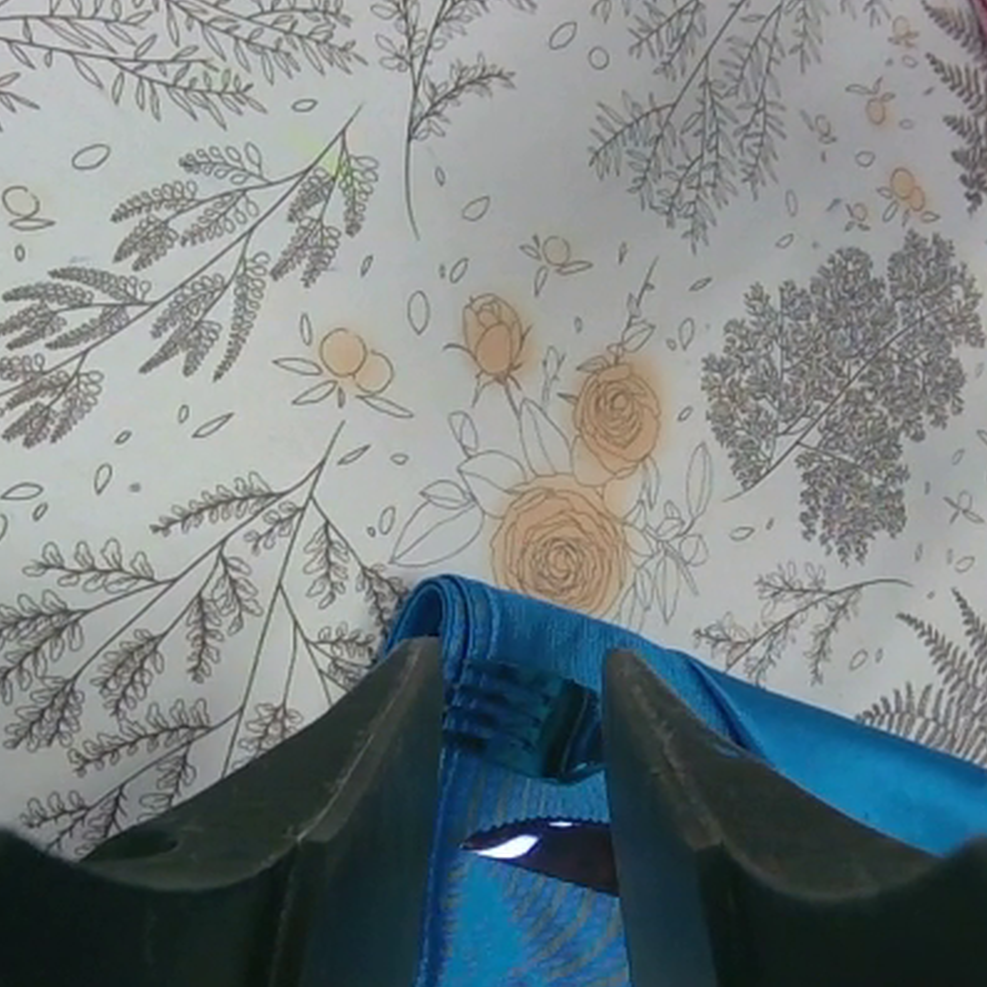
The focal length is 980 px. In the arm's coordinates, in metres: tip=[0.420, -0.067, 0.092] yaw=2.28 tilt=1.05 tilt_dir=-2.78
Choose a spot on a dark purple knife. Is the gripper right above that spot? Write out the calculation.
Dark purple knife: pixel (560, 849)
Where the gripper would land: (352, 652)
Error right in the picture ≈ 0.049 m
Error up in the picture ≈ -0.046 m
Picture right, in the arm's axes = (cos(yaw), sin(yaw)) = (cos(2.28), sin(2.28)) = (-0.651, 0.759)
Picture up, in the arm's axes = (-sin(yaw), cos(yaw)) = (-0.759, -0.651)
Move = error right × picture right + error up × picture up = 0.049 × (-0.651, 0.759) + (-0.046) × (-0.759, -0.651) = (0.003, 0.067) m
New position = tip + move = (0.420, -0.067) + (0.003, 0.067) = (0.423, 0.000) m
Distance to move = √(0.003² + 0.067²) = 0.067 m
Lined up (within 0.02 m)? 0.067 ≥ 0.02, so no
